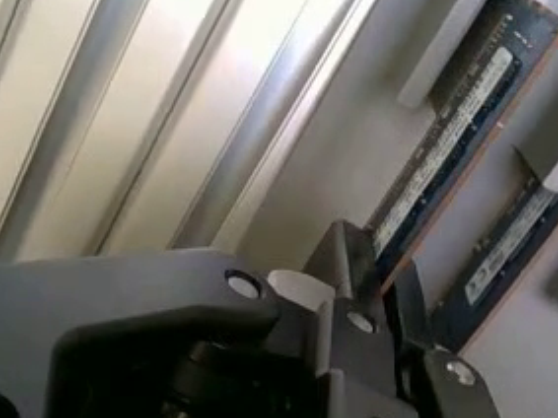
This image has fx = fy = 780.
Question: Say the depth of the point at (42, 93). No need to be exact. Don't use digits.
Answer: Nineteen centimetres

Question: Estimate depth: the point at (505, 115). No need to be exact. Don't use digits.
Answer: Thirteen centimetres

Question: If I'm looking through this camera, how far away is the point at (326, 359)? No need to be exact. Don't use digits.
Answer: Eleven centimetres

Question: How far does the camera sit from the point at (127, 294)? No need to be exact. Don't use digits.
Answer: Ten centimetres

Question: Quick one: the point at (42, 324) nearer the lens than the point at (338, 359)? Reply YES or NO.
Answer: YES

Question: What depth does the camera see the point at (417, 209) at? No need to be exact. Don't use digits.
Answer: Fourteen centimetres

